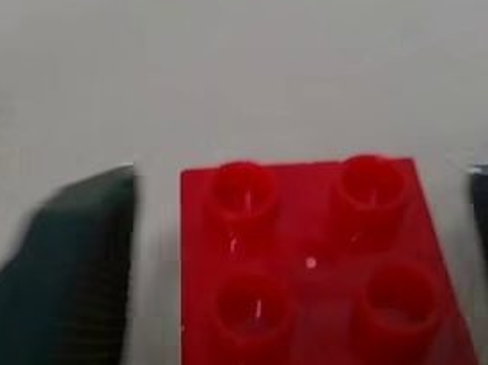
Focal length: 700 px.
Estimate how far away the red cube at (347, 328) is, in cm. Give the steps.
Real span ≈ 3.2 cm
Edge pixels: (182, 338), (465, 321)
Span in the image = sqrt((465 - 182)^2 + (338 - 321)^2) = 284 px
Depth = focal length * real span / span in the image = 700 * 3.2 / 284 = 7.9 cm
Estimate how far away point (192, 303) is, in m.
0.082
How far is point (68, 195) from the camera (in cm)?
9.2
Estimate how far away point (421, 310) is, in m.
0.081
